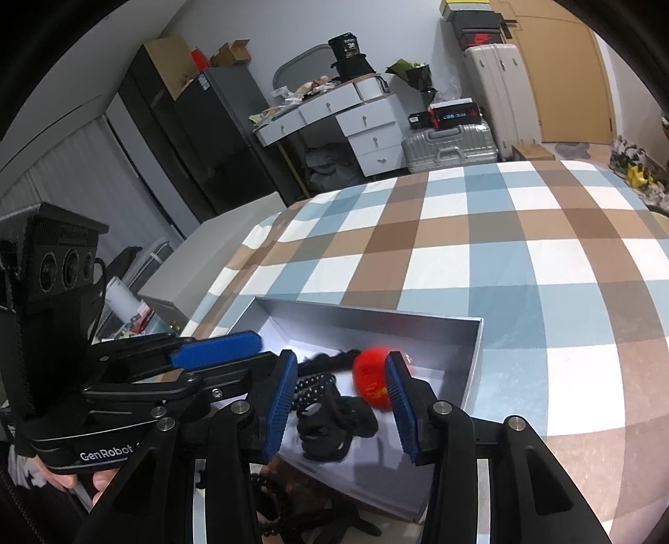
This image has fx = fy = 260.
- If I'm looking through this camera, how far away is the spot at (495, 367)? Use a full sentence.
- Seen from the camera, the spot at (495, 367) lies at a depth of 0.148 m.
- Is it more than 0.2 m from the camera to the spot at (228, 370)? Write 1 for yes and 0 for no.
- 0
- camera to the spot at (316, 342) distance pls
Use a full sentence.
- The spot at (316, 342) lies at roughly 0.225 m from the camera.
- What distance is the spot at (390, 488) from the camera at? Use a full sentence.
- The spot at (390, 488) has a depth from the camera of 0.118 m.
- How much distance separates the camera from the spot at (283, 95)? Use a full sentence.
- Along the camera's viewing axis, the spot at (283, 95) is 1.355 m out.
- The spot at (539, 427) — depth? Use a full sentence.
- The spot at (539, 427) sits 0.104 m from the camera.
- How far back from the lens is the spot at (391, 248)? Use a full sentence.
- Judging by eye, the spot at (391, 248) is 0.296 m from the camera.
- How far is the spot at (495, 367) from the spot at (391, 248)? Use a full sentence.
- The distance separating the spot at (495, 367) and the spot at (391, 248) is roughly 0.186 m.
